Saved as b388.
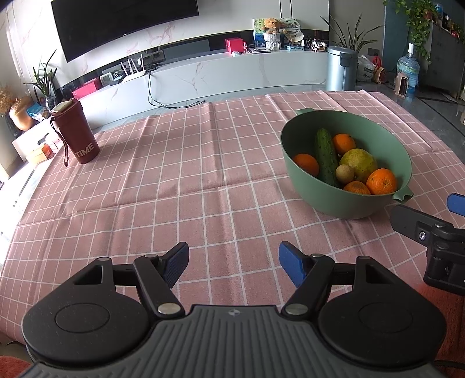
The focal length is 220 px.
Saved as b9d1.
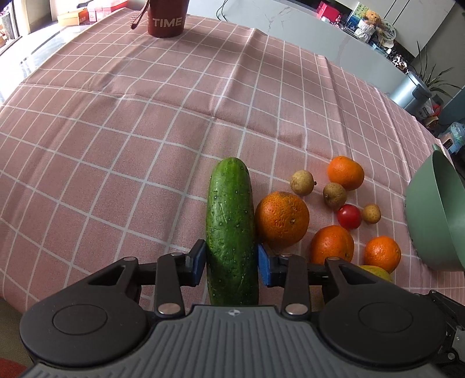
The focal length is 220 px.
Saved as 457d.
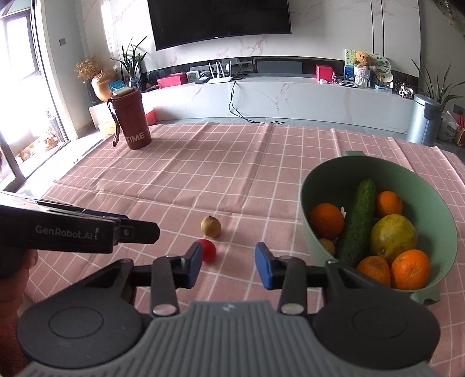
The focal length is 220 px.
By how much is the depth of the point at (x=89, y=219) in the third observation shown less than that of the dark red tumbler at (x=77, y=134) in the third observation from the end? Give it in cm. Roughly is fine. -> 30
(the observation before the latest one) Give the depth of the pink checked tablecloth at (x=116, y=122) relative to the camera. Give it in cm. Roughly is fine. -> 20
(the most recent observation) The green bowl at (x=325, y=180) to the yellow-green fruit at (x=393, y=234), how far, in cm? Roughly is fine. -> 11
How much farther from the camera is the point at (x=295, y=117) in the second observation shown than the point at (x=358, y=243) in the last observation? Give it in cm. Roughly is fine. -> 7
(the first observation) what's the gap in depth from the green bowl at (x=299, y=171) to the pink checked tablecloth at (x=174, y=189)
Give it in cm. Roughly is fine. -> 11
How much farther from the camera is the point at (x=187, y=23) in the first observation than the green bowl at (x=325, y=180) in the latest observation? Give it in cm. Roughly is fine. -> 107
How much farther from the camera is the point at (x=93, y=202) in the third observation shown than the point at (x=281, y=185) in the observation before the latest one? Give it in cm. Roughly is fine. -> 16
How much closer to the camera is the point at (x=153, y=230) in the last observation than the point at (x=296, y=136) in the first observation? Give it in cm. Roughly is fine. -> 15
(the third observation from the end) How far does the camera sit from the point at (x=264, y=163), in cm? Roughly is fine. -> 36
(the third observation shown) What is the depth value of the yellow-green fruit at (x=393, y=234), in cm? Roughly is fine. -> 18
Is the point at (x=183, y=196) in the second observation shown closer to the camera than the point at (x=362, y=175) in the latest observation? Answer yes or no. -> yes
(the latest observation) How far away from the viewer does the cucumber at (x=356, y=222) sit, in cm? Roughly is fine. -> 21
